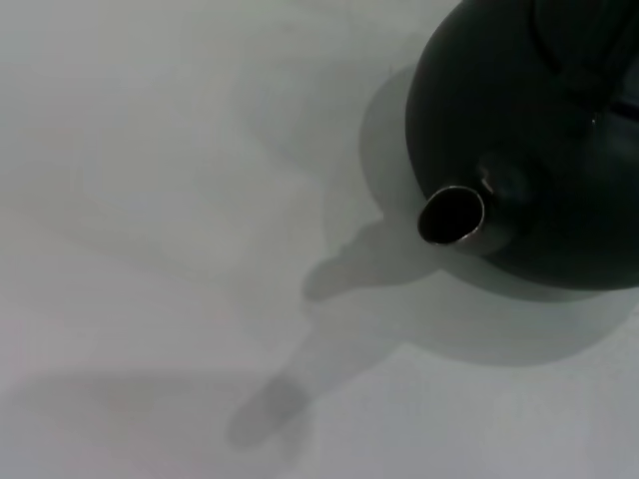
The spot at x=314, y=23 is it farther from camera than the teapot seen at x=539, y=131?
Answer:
Yes
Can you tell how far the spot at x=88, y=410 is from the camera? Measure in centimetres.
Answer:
21.8 cm
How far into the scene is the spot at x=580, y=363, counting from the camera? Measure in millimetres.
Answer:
239 mm
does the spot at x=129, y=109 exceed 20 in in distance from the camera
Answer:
No
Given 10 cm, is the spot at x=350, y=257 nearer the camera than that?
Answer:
No
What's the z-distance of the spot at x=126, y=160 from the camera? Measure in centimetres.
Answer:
27.0 cm
